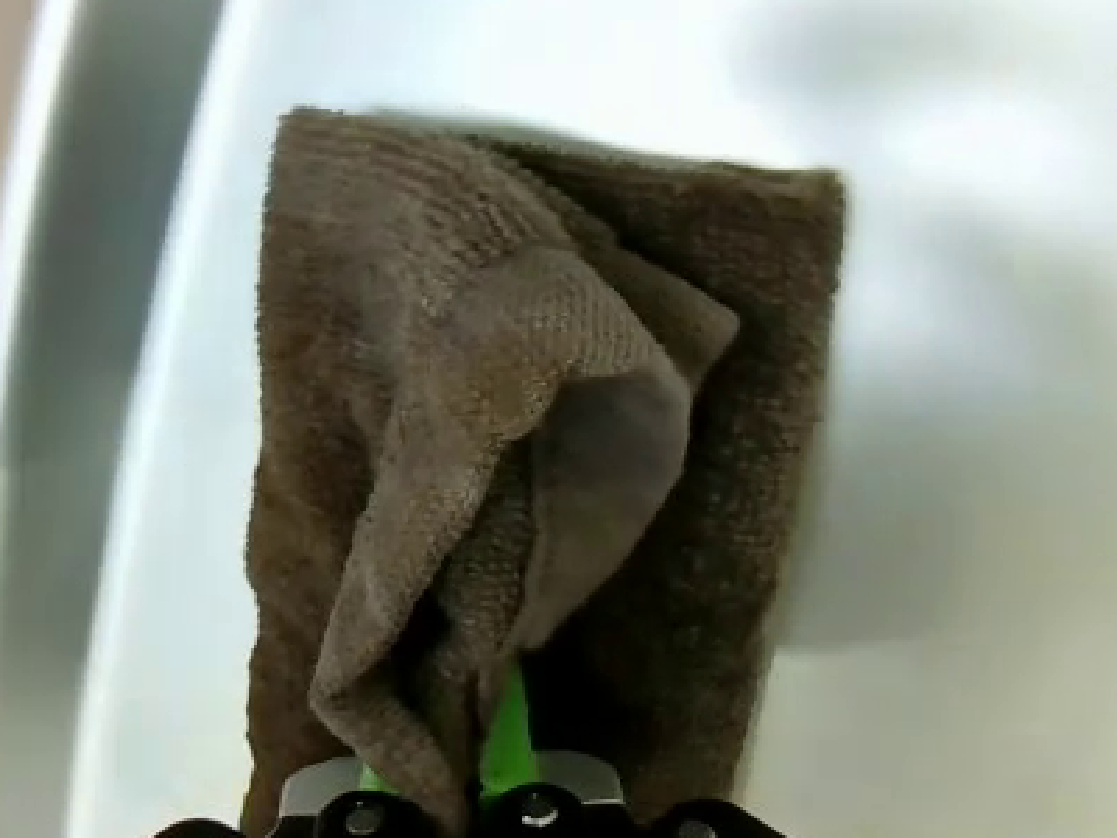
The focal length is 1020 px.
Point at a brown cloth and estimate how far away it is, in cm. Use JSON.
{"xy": [543, 361], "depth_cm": 10.2}
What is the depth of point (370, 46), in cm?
14.4
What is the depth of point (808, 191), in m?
0.127
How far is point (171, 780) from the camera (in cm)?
19.4
